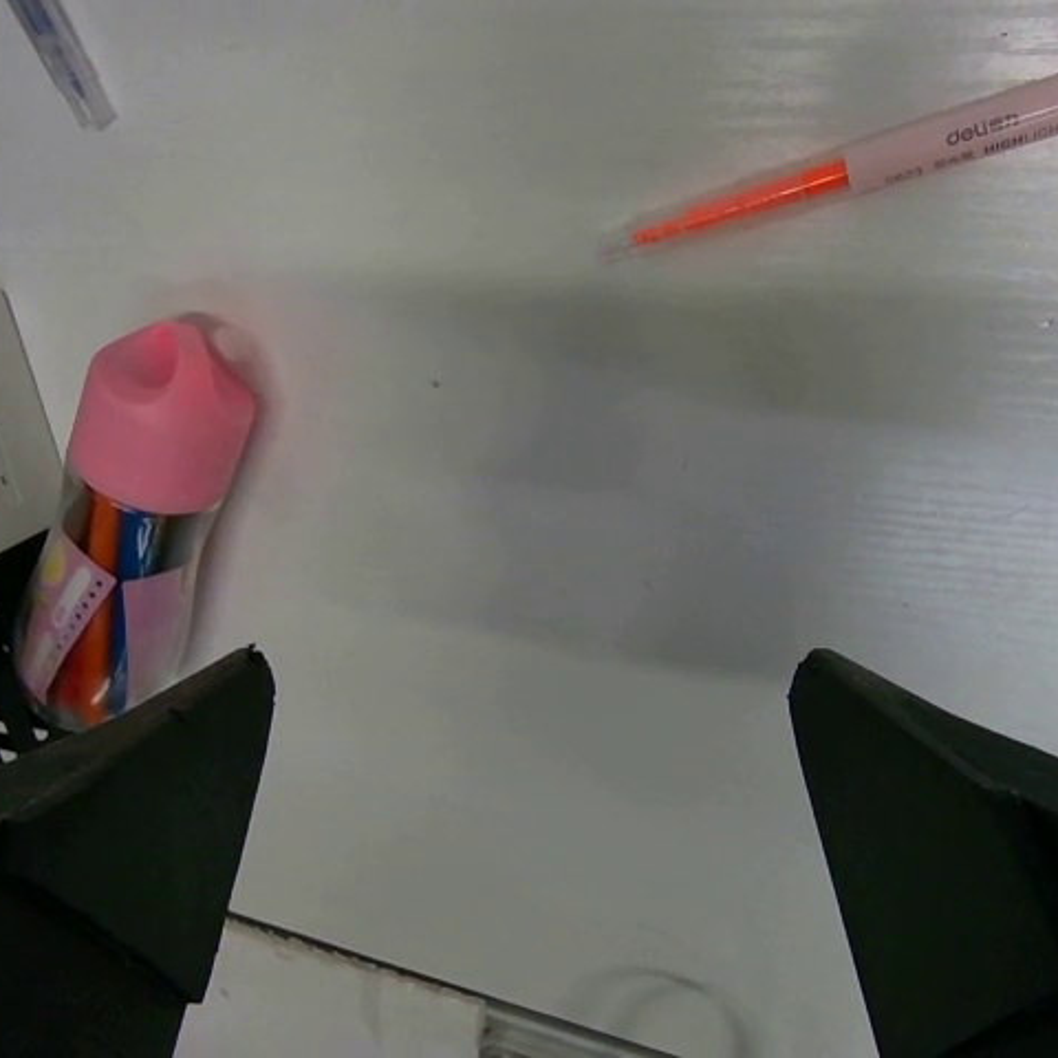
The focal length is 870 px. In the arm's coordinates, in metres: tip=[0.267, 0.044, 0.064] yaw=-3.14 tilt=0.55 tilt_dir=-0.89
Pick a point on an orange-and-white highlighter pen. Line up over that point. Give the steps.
Orange-and-white highlighter pen: at (929, 150)
Where the gripper would land: (648, 497)
Offset right in the picture ≈ 0.052 m
Offset up in the picture ≈ 0.080 m
Picture right, in the arm's axes = (cos(yaw), sin(yaw)) = (cos(-3.14), sin(-3.14)) = (-1.000, -0.002)
Picture up, in the arm's axes = (-sin(yaw), cos(yaw)) = (0.002, -1.000)
Move = offset right × picture right + offset up × picture up = 0.052 × (-1.000, -0.002) + 0.080 × (0.002, -1.000) = (-0.052, -0.080) m
New position = tip + move = (0.267, 0.044) + (-0.052, -0.080) = (0.215, -0.036) m
Distance to move = √((-0.052)² + (-0.080)²) = 0.095 m
Already lined up (within 0.02 m)? 0.095 ≥ 0.02, so no
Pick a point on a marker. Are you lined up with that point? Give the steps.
Marker: at (137, 532)
Where the gripper would land: (648, 497)
Offset right in the picture ≈ -0.130 m
Offset up in the picture ≈ -0.014 m
Picture right, in the arm's axes = (cos(yaw), sin(yaw)) = (cos(-3.14), sin(-3.14)) = (-1.000, -0.002)
Picture up, in the arm's axes = (-sin(yaw), cos(yaw)) = (0.002, -1.000)
Move = offset right × picture right + offset up × picture up = -0.130 × (-1.000, -0.002) + (-0.014) × (0.002, -1.000) = (0.130, 0.014) m
New position = tip + move = (0.267, 0.044) + (0.130, 0.014) = (0.397, 0.058) m
Distance to move = √(0.130² + 0.014²) = 0.131 m
Lined up (within 0.02 m)? 0.131 ≥ 0.02, so no
